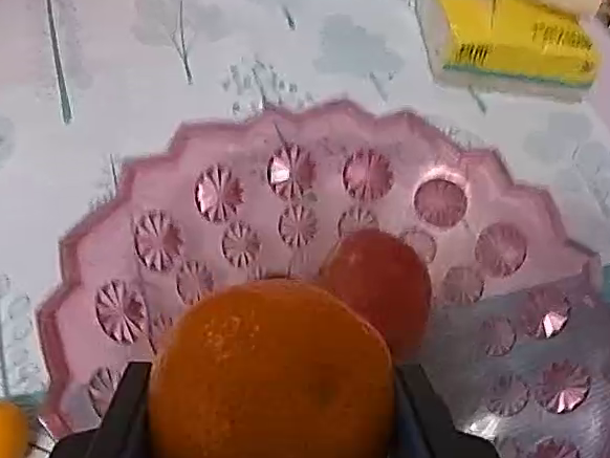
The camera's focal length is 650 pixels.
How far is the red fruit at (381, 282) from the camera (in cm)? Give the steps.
Actual span ≈ 5.7 cm
Opposite edges: (340, 240), (426, 327)
Span in pixels = sqrt((426 - 340)^2 + (327 - 240)^2) = 122 px
Depth = focal length * actual span / span in pixels = 650 * 5.7 / 122 = 30.4 cm
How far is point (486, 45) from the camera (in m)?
0.442
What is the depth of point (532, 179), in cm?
42.9
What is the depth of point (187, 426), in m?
0.096
